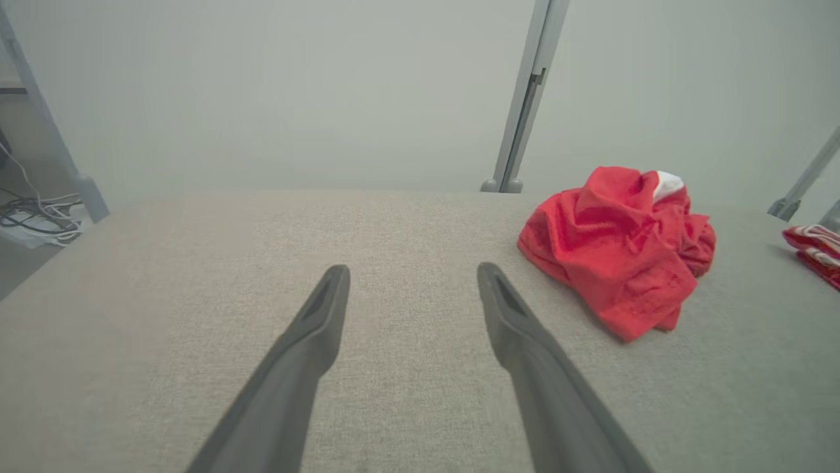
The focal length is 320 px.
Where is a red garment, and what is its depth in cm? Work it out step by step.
Location: (619, 242)
Endpoints: (569, 189), (690, 293)
Span in the image = √((690 − 569)² + (293 − 189)²) = 160 px
Real span ≈ 12.4 cm
Distance from the camera = focal length × real span ÷ span in the image = 320 × 12.4 ÷ 160 = 24.8 cm
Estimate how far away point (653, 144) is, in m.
0.826
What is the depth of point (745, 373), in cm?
23.4
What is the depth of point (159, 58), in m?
0.583
